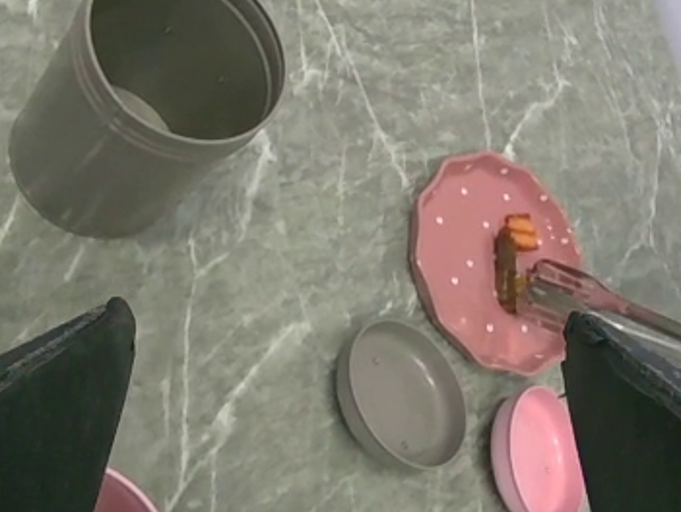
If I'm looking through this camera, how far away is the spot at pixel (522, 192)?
69.4 cm
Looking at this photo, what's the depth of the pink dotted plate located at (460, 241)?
63.8 cm
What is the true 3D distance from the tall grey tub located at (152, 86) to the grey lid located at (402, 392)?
28.2 cm
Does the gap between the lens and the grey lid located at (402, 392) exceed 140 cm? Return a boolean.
false
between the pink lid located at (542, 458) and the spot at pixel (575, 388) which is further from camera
the pink lid located at (542, 458)
